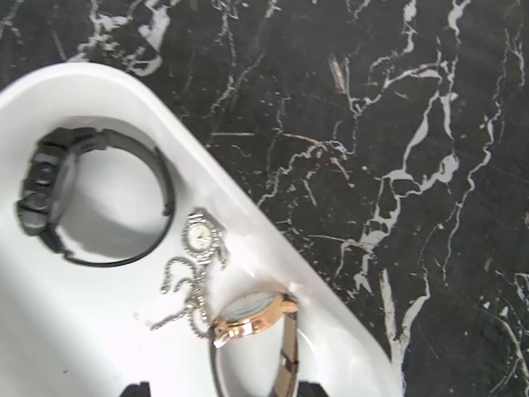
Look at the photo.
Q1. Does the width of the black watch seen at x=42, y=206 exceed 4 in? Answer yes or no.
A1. no

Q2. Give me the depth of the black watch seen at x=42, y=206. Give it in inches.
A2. 7.1

